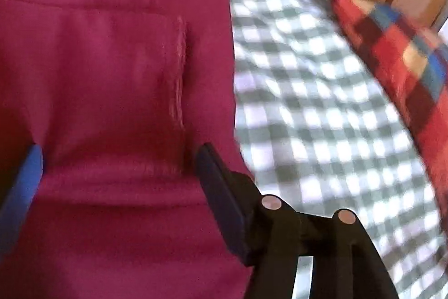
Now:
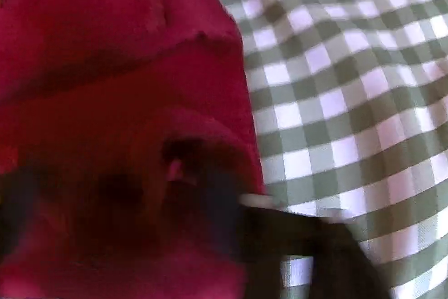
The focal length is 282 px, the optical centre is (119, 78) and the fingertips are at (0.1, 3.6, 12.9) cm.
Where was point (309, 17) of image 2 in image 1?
[319, 191]
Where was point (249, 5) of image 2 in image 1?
[260, 154]
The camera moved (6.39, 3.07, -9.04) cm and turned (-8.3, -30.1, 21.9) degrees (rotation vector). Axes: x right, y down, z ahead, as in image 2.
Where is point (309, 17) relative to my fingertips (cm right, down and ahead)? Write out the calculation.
In image 1: (319, 191)
Lens distortion: too large to triangulate
Depth ~ 14.1 cm
Right of the camera ~ 11.7 cm
Down from the camera ~ -3.7 cm
From the fingertips = (right, down, depth) - fingertips = (11.7, -3.7, 14.1) - (0.1, 3.6, 12.9) = (11.6, -7.3, 1.2) cm
Between the fingers? no
